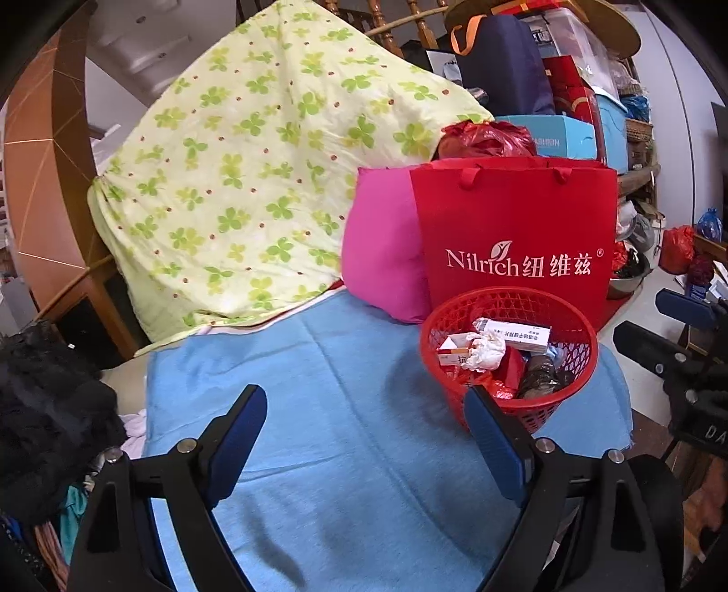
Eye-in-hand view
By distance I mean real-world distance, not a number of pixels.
What's the distance between the point at (468, 316) and the point at (355, 222)? Round it. Answer in a sentence.
The distance of the point at (468, 316) from the point at (355, 222) is about 41 centimetres.
What's the distance between the point at (267, 286) and the point at (417, 243)? Round it. Answer in a sentence.
The distance of the point at (267, 286) from the point at (417, 243) is about 59 centimetres.
What's the distance between the point at (236, 492) and the point at (526, 180)? Round it. Answer in a sentence.
The distance of the point at (236, 492) from the point at (526, 180) is about 63 centimetres.
What's the depth to the point at (267, 286)? Round it. Answer in a sentence.
The point at (267, 286) appears at a camera distance of 93 centimetres.
Quick sanity check: the point at (526, 180) more than 60 centimetres out from the camera? Write 1 for yes and 0 for no.
0
Work out which of the point at (236, 492) and the point at (417, 243) is closer to the camera. Answer in a sentence.
In the comparison between the point at (236, 492) and the point at (417, 243), the closer to the camera is the point at (236, 492).
